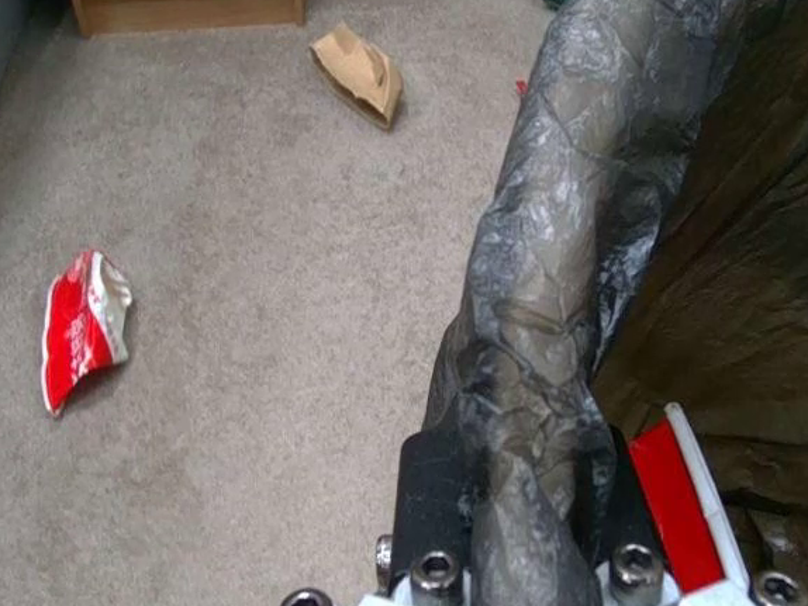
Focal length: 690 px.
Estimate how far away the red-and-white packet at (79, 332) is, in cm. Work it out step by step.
True size ≈ 9.2 cm
Endpoints: (44, 330), (123, 335)
Size in the image = √((123 - 44)² + (335 - 330)²) = 79 px
Distance from the camera = focal length × true size / size in the image = 690 × 9.2 / 79 = 80.4 cm
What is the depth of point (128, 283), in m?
0.839
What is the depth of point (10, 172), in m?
0.961
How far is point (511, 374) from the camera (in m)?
0.116
